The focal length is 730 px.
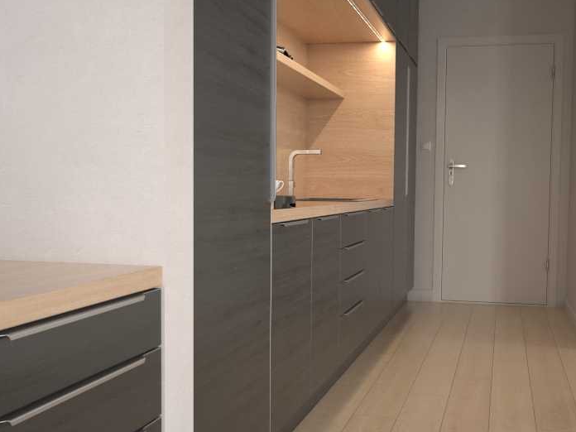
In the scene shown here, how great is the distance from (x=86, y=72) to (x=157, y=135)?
0.22m

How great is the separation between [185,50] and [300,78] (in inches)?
93.7

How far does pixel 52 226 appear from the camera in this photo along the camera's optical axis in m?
1.66

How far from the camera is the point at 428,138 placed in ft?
19.4

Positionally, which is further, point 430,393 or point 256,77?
point 430,393

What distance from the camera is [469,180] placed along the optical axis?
5.84 metres

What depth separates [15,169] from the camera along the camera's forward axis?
1680mm

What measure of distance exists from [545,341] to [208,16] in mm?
3365

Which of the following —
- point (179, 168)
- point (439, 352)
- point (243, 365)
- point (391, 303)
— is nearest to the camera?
point (179, 168)

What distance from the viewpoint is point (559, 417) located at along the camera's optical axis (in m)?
2.91

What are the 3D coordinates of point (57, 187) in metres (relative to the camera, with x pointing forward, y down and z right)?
(1.65, -0.06, -0.51)

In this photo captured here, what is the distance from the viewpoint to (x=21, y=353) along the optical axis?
3.73 ft

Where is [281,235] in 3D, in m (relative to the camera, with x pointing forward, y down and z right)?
(2.41, 0.06, -0.02)

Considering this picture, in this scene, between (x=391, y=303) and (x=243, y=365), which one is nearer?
(x=243, y=365)

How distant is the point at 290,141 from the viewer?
15.0ft

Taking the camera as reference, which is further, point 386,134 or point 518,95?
point 518,95

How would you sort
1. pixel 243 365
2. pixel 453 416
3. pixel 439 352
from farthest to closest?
pixel 439 352 > pixel 453 416 > pixel 243 365

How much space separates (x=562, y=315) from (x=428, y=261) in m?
1.16

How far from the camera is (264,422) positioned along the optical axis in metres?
2.27

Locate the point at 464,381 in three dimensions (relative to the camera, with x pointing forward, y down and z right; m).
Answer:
(3.46, 0.79, 0.85)

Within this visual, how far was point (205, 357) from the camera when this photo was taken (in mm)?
1816

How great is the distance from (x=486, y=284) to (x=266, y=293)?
13.0 ft

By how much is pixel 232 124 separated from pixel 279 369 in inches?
34.6
